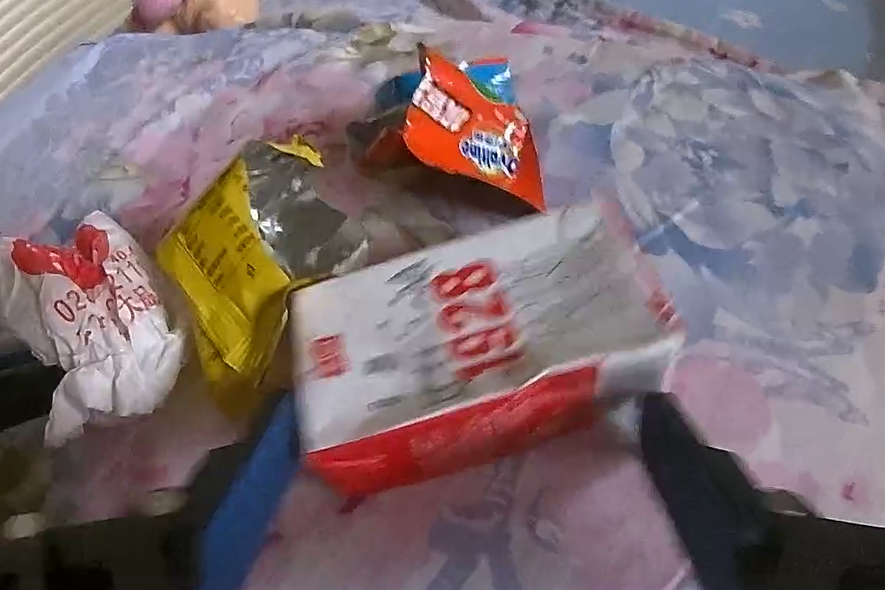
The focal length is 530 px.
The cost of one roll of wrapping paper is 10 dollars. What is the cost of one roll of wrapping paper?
One roll of wrapping paper costs 10 dollars.
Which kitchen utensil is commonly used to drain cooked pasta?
A colander.
Can you see whether the red-and-white carton at (490, 327) or the orange snack bag at (474, 140) is farther from the camera?
the orange snack bag
Give me the depth of the yellow packet at (224, 286).
about 13.0cm
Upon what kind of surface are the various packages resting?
The packages are resting on a floral-patterned fabric.
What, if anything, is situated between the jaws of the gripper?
A box with white and red sides is situated between the jaws of the gripper.
Would the red-and-white carton at (490, 327) go between two walls 2.4cm apart?
no
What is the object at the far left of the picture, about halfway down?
It is a crumpled white bag with red printing.
